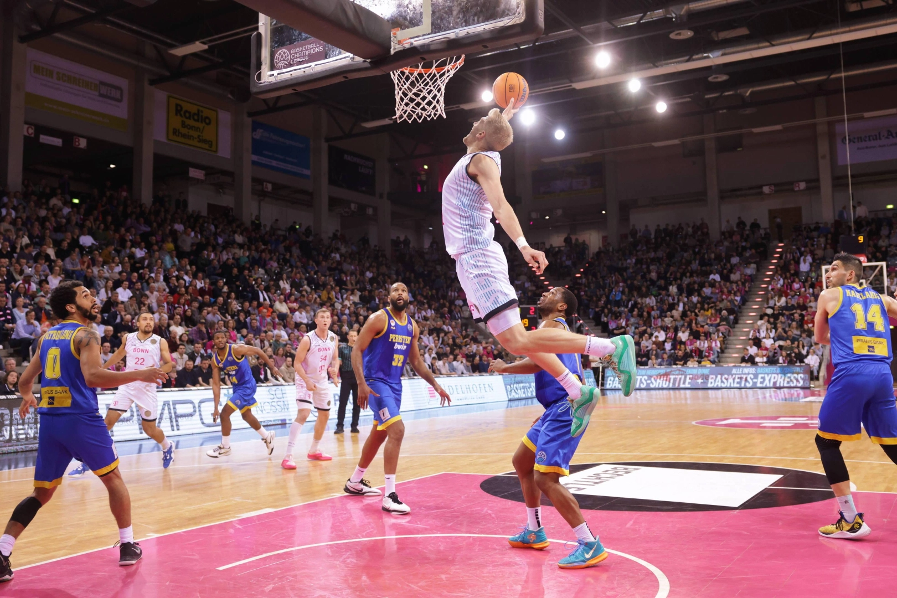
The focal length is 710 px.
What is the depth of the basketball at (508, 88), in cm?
554.7
